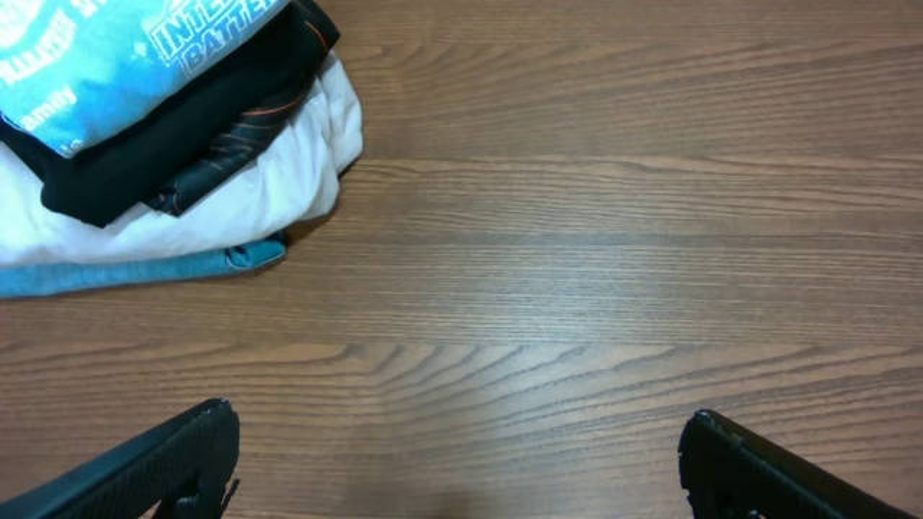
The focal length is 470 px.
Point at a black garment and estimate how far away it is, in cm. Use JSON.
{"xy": [117, 172], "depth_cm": 28.6}
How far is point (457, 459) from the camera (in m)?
0.34
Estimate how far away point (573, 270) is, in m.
0.38
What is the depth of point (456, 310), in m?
0.37
